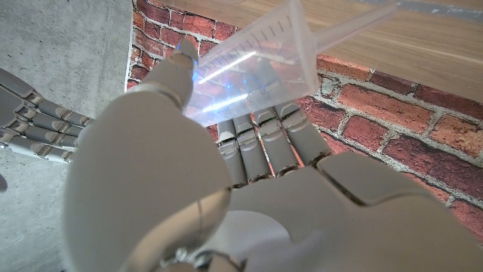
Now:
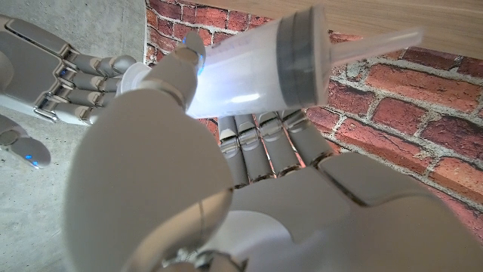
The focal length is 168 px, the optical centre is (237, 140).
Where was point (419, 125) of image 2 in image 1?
[381, 142]
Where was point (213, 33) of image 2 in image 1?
[200, 41]
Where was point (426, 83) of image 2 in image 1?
[387, 105]
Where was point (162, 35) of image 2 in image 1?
[149, 38]
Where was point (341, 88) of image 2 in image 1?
[316, 104]
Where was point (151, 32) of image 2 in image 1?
[137, 34]
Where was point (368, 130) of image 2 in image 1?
[339, 144]
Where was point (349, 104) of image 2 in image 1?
[323, 119]
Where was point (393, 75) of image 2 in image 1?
[361, 96]
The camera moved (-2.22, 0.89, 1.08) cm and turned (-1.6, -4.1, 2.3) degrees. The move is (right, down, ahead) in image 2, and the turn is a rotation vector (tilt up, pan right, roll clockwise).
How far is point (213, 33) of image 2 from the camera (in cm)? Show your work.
Same point in image 1: (200, 41)
Lens distortion: small, but non-square pixels can throw off triangulation
Depth by eye ≈ 70.7 cm
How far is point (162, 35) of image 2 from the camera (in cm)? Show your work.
Same point in image 1: (149, 38)
Lens distortion: small, but non-square pixels can throw off triangulation
Depth by eye ≈ 86.6 cm
